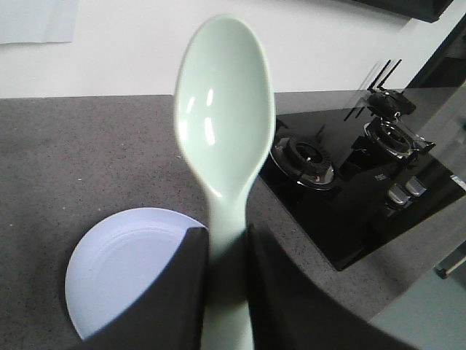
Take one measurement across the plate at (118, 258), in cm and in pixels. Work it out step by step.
Actual size ≈ 18.5 cm
Endpoints: (68, 309), (167, 210)
Apparent size = √((167 - 68)² + (309 - 210)²) = 140 px
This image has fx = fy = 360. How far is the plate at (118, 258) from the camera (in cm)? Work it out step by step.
Depth = focal length · actual size / apparent size = 360 · 18.5 / 140 = 47.6 cm
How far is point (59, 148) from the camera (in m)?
0.573
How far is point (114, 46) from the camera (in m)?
0.654
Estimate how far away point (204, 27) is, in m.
0.141
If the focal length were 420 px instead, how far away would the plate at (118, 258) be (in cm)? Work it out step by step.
Depth = focal length · actual size / apparent size = 420 · 18.5 / 140 = 55.5 cm
